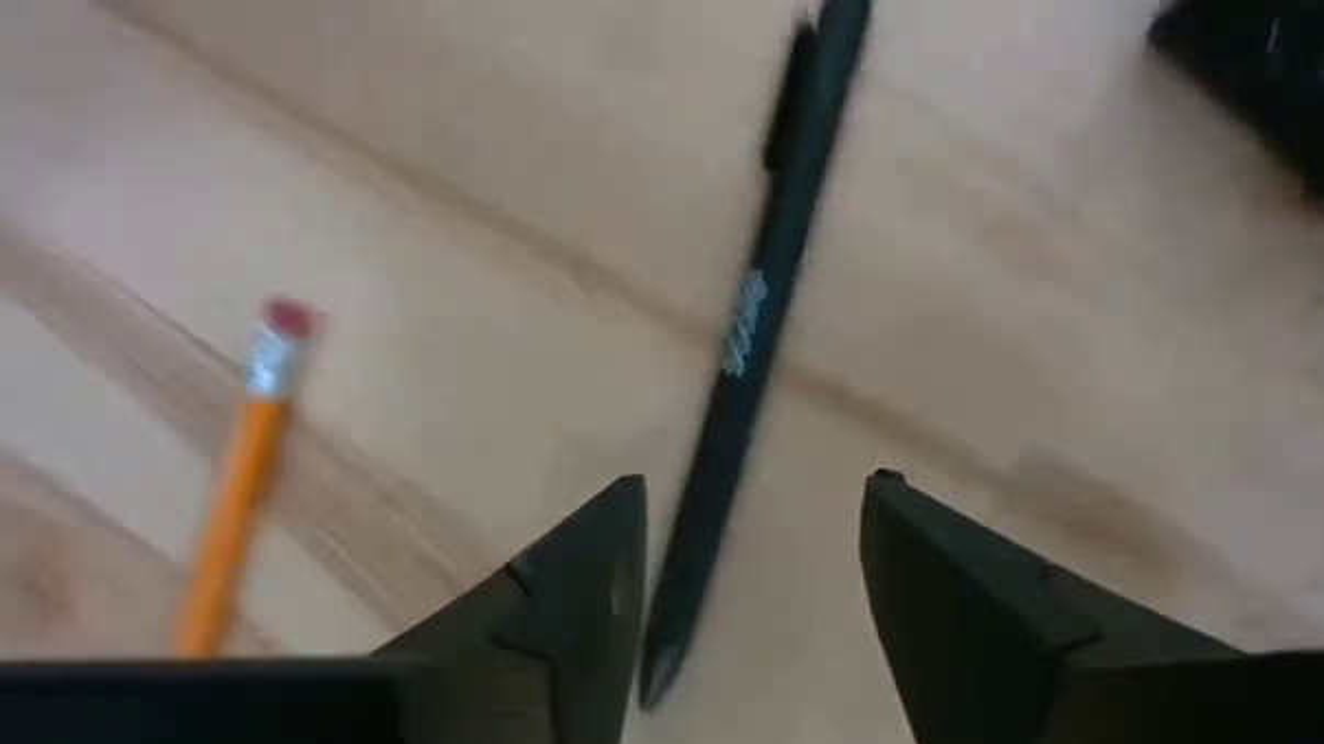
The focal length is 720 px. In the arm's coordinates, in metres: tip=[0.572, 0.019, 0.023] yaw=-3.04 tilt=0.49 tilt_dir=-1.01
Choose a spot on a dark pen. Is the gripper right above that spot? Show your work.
Dark pen: pixel (747, 330)
Where the gripper would land: (789, 502)
Error right in the picture ~ -0.008 m
Error up in the picture ~ 0.033 m
Picture right, in the arm's axes = (cos(yaw), sin(yaw)) = (cos(-3.04), sin(-3.04)) = (-0.995, -0.101)
Picture up, in the arm's axes = (-sin(yaw), cos(yaw)) = (0.101, -0.995)
Move = error right * picture right + error up * picture up = -0.008 * (-0.995, -0.101) + 0.033 * (0.101, -0.995) = (0.011, -0.032) m
Goal = tip + move = (0.572, 0.019) + (0.011, -0.032) = (0.583, -0.013) m
Length of the move = sqrt(0.011**2 + (-0.032)**2) = 0.034 m
Lined up (within 0.02 m)? 0.034 >= 0.02, so no
